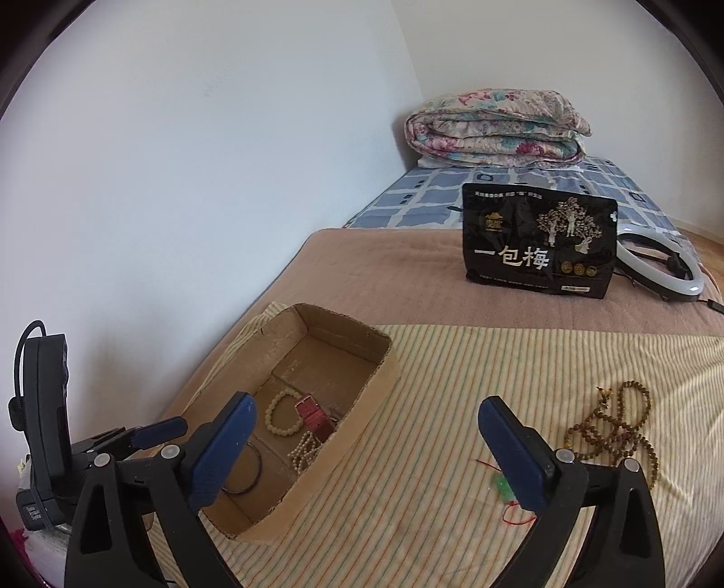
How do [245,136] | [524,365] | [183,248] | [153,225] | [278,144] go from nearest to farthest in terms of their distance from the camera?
[524,365] → [153,225] → [183,248] → [245,136] → [278,144]

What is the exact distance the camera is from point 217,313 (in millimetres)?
477

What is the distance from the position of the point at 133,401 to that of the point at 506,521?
0.537m

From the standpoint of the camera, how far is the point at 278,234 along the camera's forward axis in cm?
57.9

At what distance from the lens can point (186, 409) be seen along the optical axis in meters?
0.273

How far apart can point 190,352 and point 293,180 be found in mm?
435

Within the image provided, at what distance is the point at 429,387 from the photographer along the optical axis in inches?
11.73

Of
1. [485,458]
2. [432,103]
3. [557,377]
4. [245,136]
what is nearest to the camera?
[485,458]

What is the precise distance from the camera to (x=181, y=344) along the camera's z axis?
1.358 feet

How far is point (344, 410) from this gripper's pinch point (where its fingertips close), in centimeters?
18.0

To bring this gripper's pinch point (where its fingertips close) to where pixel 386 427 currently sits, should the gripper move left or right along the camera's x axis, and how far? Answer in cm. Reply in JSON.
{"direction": "right", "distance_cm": 2.1}

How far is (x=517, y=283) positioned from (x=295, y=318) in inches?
12.91

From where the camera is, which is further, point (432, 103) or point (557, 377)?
point (432, 103)

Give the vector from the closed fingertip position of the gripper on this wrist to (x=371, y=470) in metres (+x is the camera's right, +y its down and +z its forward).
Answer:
(0.005, 0.116, 0.113)

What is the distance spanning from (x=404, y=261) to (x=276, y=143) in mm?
389

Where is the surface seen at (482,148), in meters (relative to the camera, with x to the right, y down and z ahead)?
(0.445, -0.629, 0.851)

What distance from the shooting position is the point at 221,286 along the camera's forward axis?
1.559 ft

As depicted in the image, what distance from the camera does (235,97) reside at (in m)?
0.387

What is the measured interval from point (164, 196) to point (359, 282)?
37.7 cm

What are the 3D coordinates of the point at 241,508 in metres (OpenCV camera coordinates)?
(-0.133, 0.210, 0.227)

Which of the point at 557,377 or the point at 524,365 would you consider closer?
the point at 557,377

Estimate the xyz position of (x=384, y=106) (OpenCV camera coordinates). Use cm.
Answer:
(7.8, -80.9, 85.7)

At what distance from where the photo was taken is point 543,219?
0.306 metres

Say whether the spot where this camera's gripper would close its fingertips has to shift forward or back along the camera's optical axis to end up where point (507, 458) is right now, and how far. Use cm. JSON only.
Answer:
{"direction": "back", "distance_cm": 5.0}

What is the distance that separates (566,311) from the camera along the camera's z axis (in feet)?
1.022

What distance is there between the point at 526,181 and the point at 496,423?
0.922 meters
